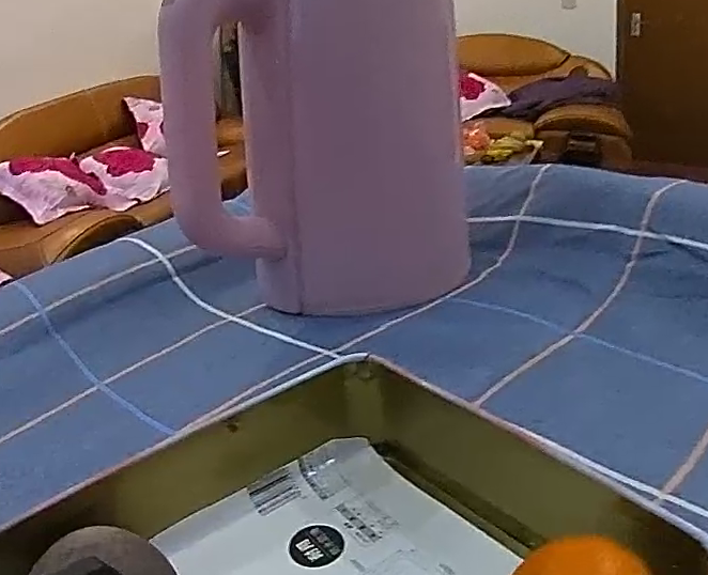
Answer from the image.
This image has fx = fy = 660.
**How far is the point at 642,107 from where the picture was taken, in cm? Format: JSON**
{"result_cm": 384.3}

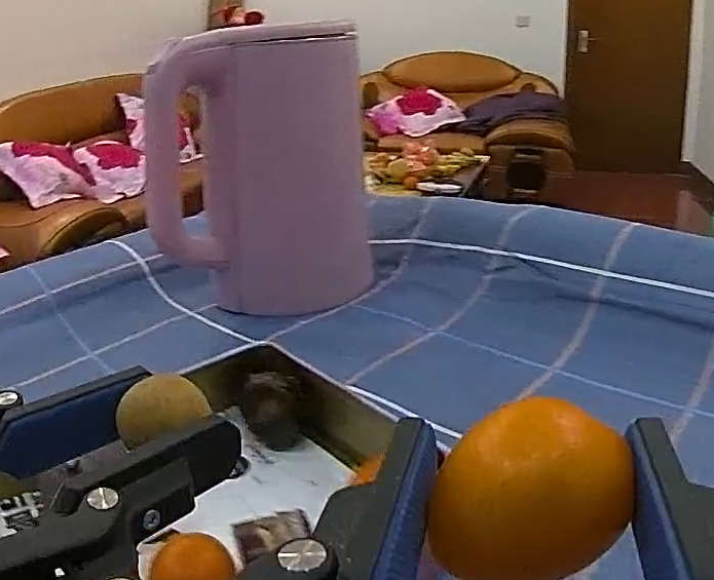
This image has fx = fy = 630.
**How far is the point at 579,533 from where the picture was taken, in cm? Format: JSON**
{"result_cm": 9.6}

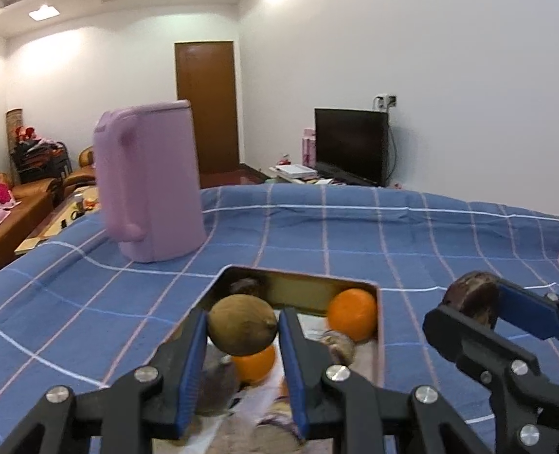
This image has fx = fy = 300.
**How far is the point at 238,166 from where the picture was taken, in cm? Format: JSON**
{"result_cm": 453.5}

